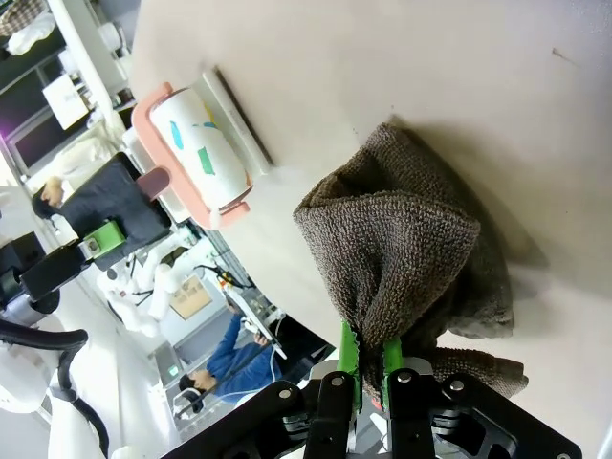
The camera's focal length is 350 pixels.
Does the paper roll have a width smaller than 5 cm? Answer yes or no.
Yes.

Which way does the paper roll need to move relative to the camera to reach the brown cloth located at [398, 233], farther or closer?
Closer.

Which way, left or right, should the brown cloth located at [398, 233] be dragged across the image to reach the paper roll?
Left.

Which way does the brown cloth located at [398, 233] have to go in the picture to reach the paper roll? Up or down?
Up.

